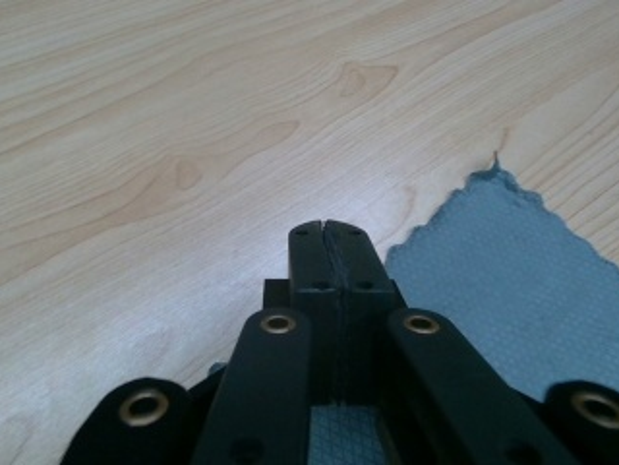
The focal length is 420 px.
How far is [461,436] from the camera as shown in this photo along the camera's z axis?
52mm

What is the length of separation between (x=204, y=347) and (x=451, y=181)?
0.128 metres

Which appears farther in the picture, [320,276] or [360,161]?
[360,161]

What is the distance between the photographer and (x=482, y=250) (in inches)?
6.95

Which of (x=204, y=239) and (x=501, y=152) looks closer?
(x=204, y=239)

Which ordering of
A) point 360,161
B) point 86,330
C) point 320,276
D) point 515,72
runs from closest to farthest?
point 320,276, point 86,330, point 360,161, point 515,72

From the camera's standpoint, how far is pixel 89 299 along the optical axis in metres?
0.148

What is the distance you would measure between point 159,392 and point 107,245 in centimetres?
11.5

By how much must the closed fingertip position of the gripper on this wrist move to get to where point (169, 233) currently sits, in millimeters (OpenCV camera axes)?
(-59, -6, 51)

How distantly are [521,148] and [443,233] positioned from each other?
0.219 ft

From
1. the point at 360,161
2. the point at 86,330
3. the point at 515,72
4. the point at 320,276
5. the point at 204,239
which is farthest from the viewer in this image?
the point at 515,72

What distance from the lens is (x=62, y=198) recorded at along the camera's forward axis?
0.166 meters

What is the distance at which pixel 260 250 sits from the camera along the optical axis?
0.165 m

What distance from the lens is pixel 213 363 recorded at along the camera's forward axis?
0.470ft

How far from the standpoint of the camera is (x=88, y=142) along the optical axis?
18.0 centimetres

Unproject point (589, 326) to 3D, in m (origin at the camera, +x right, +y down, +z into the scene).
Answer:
(0.106, 0.036, 0.166)

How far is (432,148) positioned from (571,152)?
69 mm

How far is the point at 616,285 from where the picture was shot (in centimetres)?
17.6

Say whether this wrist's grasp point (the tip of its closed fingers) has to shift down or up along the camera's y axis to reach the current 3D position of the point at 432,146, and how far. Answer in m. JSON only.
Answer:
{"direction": "up", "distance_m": 0.047}

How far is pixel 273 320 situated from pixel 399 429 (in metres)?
0.028

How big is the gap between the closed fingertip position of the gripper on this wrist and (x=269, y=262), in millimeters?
54

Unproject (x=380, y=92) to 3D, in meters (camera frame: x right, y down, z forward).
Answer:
(0.035, -0.071, 0.215)

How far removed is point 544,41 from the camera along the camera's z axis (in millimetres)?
249

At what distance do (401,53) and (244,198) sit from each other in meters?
0.126

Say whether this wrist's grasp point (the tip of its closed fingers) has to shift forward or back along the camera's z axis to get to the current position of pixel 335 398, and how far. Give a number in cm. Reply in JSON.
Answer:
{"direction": "back", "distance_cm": 2.6}

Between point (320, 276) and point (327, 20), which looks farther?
point (327, 20)

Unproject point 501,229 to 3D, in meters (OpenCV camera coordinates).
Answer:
(0.081, -0.001, 0.183)
